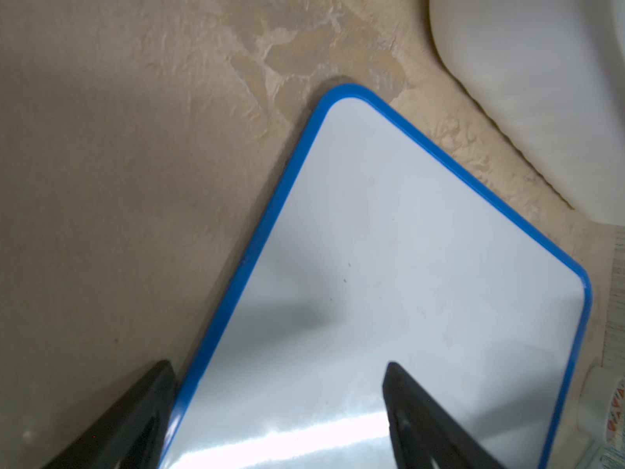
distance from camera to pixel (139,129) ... 7.5cm
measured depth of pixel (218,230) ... 8.9cm
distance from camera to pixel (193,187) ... 8.5cm
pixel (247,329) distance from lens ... 9.5cm
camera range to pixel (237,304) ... 9.2cm
